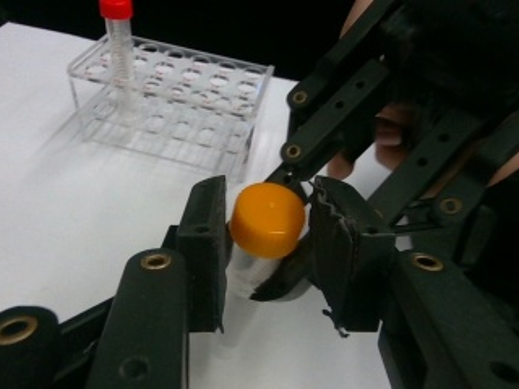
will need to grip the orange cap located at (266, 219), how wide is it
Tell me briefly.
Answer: The orange cap located at (266, 219) has a width of 20 mm.
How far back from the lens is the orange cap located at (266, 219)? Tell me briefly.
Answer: The camera sees the orange cap located at (266, 219) at a depth of 96 mm.
